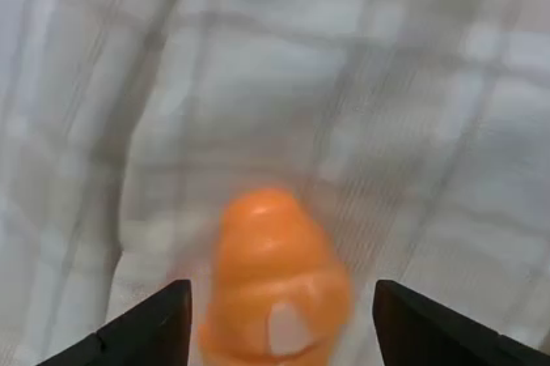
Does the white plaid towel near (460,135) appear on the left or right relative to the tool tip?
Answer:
Right.
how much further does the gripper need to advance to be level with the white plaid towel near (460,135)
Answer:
Approx. 2 cm.
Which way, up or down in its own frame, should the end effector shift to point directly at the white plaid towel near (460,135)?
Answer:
Up.
